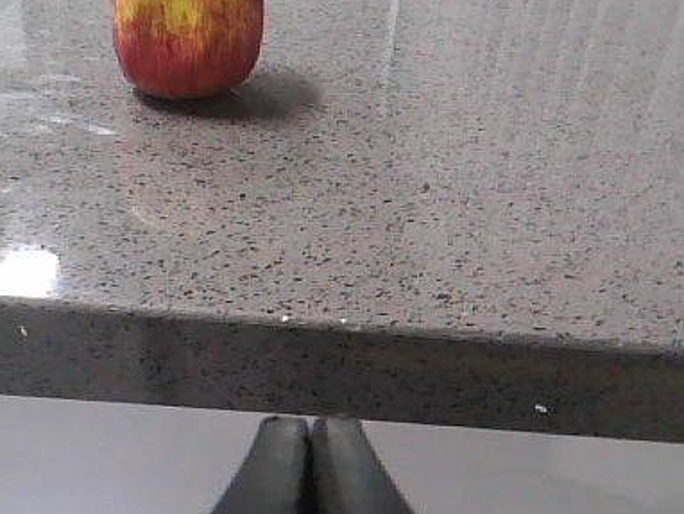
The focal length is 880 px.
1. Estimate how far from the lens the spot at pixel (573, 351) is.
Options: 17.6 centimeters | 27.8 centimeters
27.8 centimeters
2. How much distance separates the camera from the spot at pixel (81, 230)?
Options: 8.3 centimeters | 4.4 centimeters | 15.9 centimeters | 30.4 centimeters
30.4 centimeters
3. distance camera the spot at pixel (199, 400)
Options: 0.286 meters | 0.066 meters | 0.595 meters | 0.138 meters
0.286 meters
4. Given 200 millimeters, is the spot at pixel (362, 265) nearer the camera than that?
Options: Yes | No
No
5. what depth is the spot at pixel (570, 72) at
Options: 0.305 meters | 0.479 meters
0.479 meters
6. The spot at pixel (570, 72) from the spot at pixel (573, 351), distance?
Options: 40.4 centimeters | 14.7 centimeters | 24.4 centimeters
24.4 centimeters
